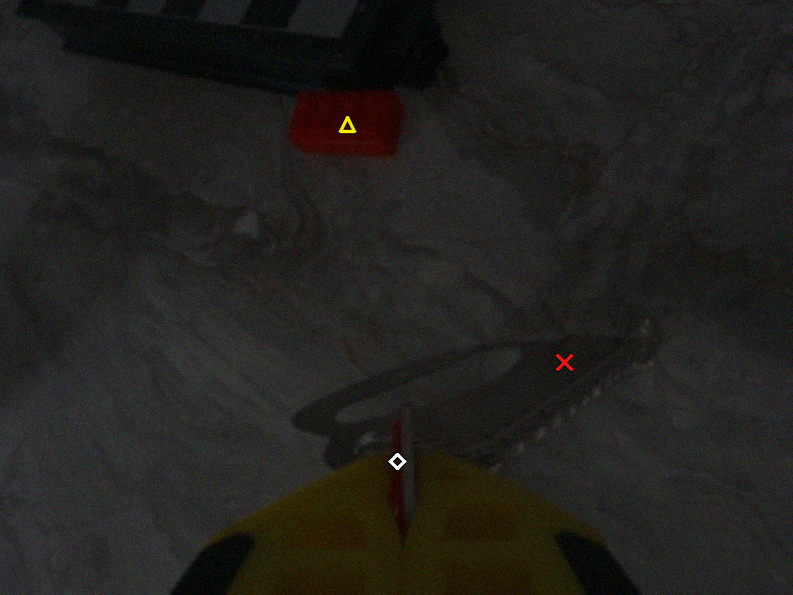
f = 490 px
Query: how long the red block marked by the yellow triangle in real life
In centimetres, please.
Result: 6.7 centimetres.
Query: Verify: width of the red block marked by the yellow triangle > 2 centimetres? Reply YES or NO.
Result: YES.
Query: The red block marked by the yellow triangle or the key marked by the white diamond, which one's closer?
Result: The key.
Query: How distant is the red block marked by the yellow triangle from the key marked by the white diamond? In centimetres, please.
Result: 22.8 centimetres.
